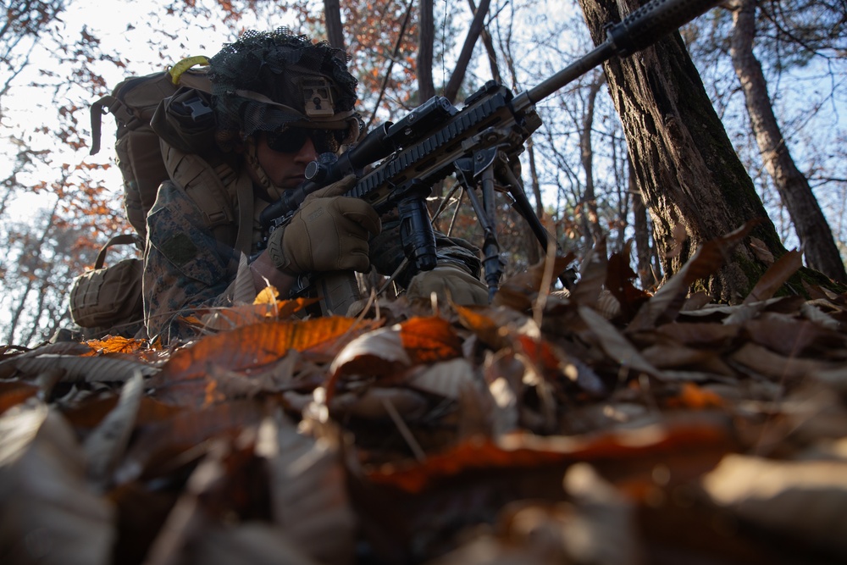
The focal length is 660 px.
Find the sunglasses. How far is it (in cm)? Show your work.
Position in the image: (301, 137)
Edges: (268, 141), (342, 136)
Span in pixels = √((342 - 268)² + (141 - 136)²) = 74 px
Physical span ≈ 13.7 cm
Distance = focal length · physical span / span in pixels = 660 · 13.7 / 74 = 122.2 cm
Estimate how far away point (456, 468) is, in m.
0.391
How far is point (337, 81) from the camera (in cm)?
122.6
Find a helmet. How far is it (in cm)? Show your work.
Position in the image: (281, 87)
Edges: (212, 84), (354, 91)
Span in pixels = √((354 - 212)² + (91 - 84)²) = 142 px
Physical span ≈ 25.7 cm
Distance = focal length · physical span / span in pixels = 660 · 25.7 / 142 = 119.5 cm
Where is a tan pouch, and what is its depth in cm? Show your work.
Position in the image: (108, 290)
Edges: (87, 327), (136, 239)
Span in pixels = √((136 - 87)² + (327 - 239)²) = 101 px
Physical span ≈ 20.0 cm
Distance = focal length · physical span / span in pixels = 660 · 20.0 / 101 = 130.7 cm
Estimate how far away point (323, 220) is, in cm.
100.5
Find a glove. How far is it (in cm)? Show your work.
Position in the image: (326, 233)
Edges: (273, 261), (373, 208)
Span in pixels = √((373 - 273)² + (261 - 208)²) = 113 px
Physical span ≈ 17.5 cm
Distance = focal length · physical span / span in pixels = 660 · 17.5 / 113 = 102.2 cm
